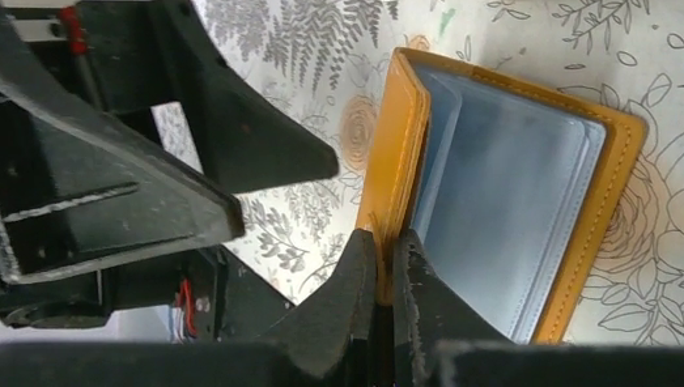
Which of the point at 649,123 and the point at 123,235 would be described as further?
the point at 123,235

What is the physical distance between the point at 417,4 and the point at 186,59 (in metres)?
0.11

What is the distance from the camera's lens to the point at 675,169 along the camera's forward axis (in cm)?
15.2

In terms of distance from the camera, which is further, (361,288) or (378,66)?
(378,66)

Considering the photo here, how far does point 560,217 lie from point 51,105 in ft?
0.54

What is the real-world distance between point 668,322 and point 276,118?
173mm

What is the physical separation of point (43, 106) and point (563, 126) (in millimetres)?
163

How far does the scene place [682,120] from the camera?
150 millimetres

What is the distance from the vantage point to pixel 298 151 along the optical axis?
25.5 centimetres

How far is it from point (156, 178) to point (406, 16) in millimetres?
138

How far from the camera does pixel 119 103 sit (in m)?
0.25

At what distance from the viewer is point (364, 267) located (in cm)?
11.3

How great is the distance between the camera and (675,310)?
0.15 m

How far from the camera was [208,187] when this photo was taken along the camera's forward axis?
0.19 metres

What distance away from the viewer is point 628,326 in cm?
16.6

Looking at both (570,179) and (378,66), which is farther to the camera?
(378,66)

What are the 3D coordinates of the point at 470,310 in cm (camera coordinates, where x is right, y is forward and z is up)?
(2.1, 9.0, -1.9)

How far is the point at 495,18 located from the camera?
0.691ft

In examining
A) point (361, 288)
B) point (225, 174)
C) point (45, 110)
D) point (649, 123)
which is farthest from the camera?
point (225, 174)

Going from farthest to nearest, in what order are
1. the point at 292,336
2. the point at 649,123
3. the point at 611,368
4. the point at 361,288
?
1. the point at 649,123
2. the point at 361,288
3. the point at 292,336
4. the point at 611,368

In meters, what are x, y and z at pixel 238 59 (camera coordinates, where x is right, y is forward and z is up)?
(-0.079, 0.440, 0.103)

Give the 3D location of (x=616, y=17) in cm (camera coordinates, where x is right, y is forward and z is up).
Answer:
(8.6, 16.7, 5.5)

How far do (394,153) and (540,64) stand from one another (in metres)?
0.09
